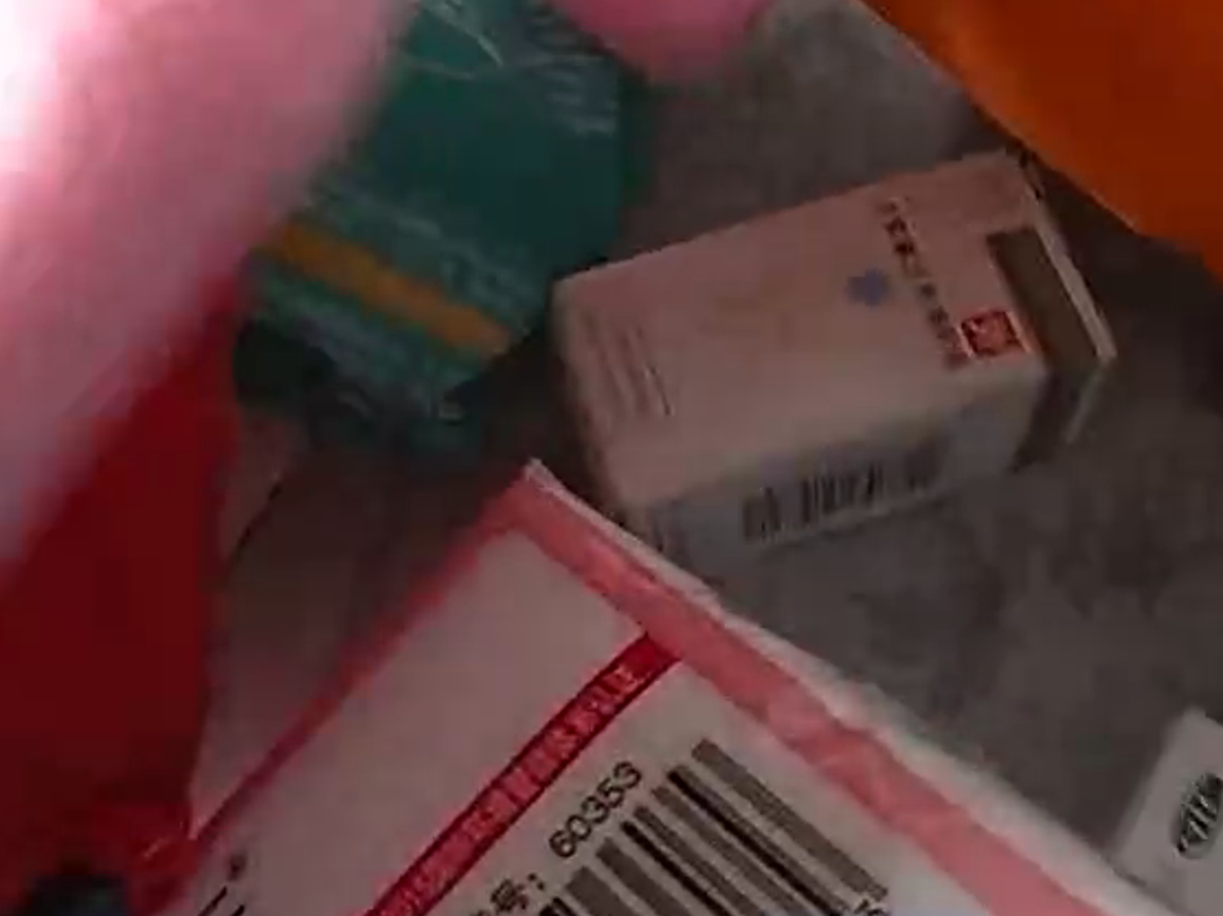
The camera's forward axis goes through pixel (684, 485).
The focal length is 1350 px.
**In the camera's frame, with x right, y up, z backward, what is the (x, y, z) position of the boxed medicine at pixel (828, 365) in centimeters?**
(1.6, 1.5, -15.0)

